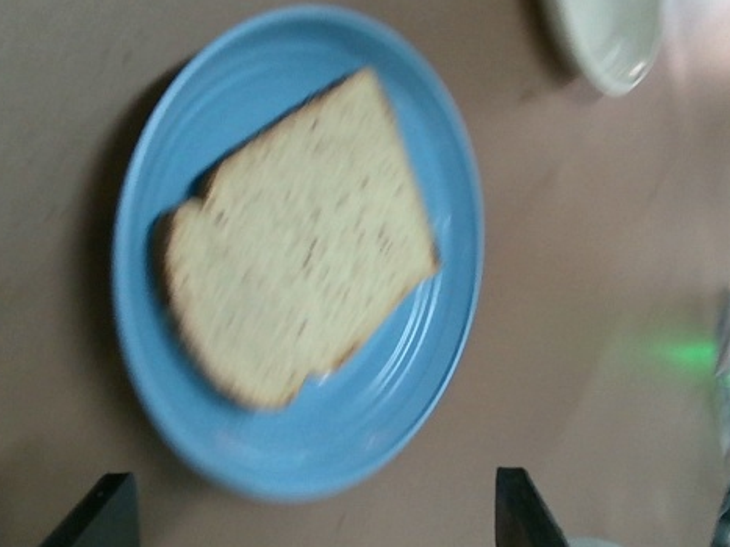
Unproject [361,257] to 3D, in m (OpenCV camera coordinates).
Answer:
(-0.002, -0.008, 0.277)

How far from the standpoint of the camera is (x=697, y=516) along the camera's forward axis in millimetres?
791

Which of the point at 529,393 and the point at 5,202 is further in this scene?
the point at 529,393

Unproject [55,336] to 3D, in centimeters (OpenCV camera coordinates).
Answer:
(-10.3, 2.1, 20.0)

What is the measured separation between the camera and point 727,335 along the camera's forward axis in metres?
0.84

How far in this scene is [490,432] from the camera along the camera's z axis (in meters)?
0.40

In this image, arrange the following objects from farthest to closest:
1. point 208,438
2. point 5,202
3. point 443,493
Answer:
point 443,493 > point 208,438 > point 5,202

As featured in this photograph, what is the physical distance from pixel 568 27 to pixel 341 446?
30.9 cm

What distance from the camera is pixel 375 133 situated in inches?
11.06

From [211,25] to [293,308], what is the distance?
117 millimetres

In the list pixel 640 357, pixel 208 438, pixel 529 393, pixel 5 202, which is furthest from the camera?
pixel 640 357

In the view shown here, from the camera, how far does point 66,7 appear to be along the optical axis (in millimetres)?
194

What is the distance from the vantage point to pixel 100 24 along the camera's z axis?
0.663 ft

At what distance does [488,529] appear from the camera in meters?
0.41

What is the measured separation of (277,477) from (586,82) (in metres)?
0.39

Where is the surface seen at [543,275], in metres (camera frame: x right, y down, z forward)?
(0.128, 0.002, 0.439)

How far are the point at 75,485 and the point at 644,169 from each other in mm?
546

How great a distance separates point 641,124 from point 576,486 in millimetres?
331

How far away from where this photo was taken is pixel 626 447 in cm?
58.5

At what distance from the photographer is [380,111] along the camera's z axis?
282 millimetres

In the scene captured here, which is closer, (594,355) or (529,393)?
(529,393)

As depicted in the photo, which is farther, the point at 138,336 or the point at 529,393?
the point at 529,393

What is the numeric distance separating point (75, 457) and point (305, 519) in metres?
0.12
